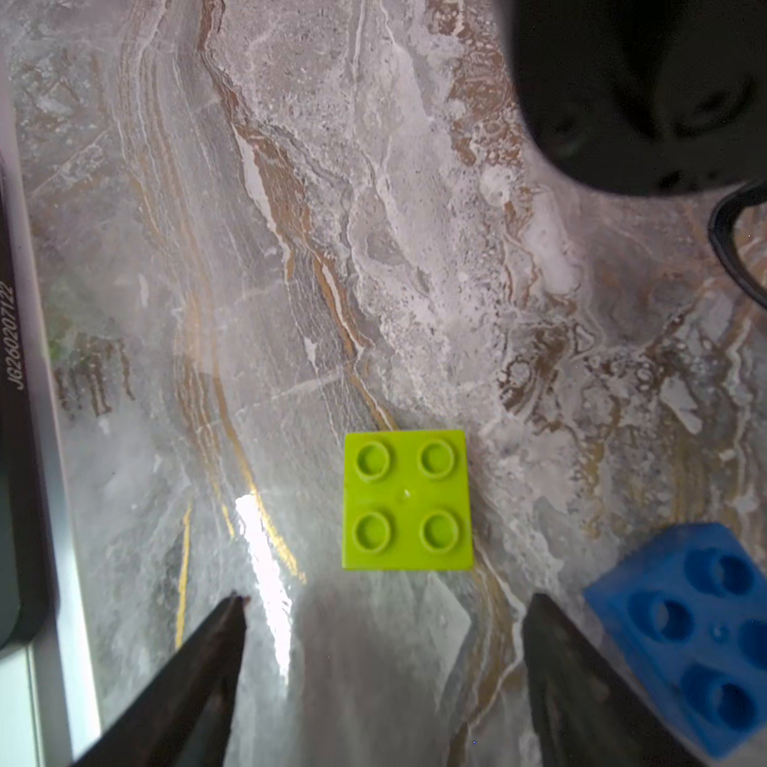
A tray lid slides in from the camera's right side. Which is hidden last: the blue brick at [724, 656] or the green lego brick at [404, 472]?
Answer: the green lego brick
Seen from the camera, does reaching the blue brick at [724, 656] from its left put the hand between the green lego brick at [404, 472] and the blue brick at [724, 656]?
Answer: yes
